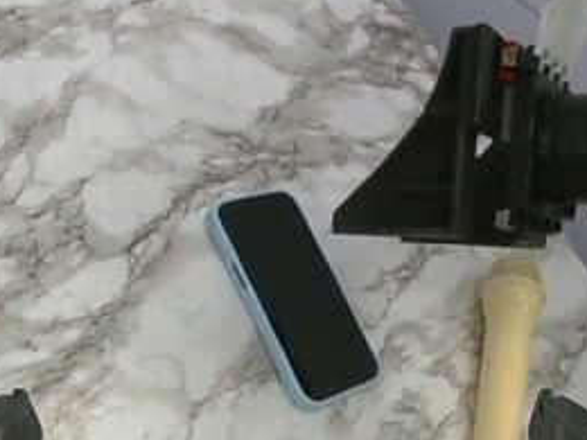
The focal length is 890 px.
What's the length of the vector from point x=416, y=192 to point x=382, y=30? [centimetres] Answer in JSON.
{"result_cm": 39.0}
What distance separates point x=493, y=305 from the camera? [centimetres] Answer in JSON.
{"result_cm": 66.2}
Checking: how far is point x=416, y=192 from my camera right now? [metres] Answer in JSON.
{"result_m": 0.439}
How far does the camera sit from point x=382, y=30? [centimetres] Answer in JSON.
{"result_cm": 79.8}
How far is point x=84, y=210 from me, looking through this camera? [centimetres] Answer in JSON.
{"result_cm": 54.0}
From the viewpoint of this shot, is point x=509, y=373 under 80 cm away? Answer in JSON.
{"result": true}
